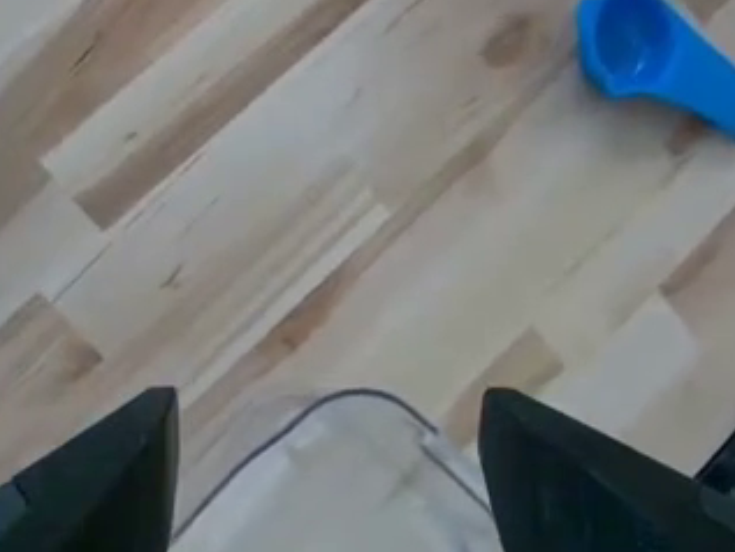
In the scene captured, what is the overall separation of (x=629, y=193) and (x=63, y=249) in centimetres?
30.2

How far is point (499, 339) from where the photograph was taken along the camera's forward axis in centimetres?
40.8

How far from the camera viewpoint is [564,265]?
42.0 cm

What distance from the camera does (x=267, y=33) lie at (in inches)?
14.50

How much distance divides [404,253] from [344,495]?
0.13 metres

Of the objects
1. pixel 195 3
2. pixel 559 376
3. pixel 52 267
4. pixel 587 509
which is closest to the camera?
pixel 587 509

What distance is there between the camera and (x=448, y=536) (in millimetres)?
397

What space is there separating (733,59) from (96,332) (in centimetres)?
38.4

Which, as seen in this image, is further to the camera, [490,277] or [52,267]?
[490,277]

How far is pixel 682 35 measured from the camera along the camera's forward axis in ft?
1.38

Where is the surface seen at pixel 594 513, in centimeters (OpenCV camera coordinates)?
(2.3, 2.4, 8.0)

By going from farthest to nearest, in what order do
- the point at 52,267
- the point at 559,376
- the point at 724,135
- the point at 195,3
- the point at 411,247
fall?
the point at 724,135 → the point at 559,376 → the point at 411,247 → the point at 195,3 → the point at 52,267

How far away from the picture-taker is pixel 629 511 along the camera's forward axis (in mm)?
74

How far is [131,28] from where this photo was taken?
0.35m

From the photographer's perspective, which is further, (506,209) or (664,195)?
(664,195)

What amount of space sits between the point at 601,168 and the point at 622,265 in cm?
5.5

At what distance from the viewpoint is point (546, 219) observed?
16.42 inches

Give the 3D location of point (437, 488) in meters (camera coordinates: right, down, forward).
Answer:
(0.035, 0.110, 0.396)

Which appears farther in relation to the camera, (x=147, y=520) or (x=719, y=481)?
(x=719, y=481)

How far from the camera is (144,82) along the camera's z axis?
348 millimetres

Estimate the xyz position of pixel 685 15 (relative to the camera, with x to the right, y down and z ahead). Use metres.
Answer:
(0.175, -0.146, 0.446)

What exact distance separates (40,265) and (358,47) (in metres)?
0.19

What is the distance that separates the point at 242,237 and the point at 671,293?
0.24 metres
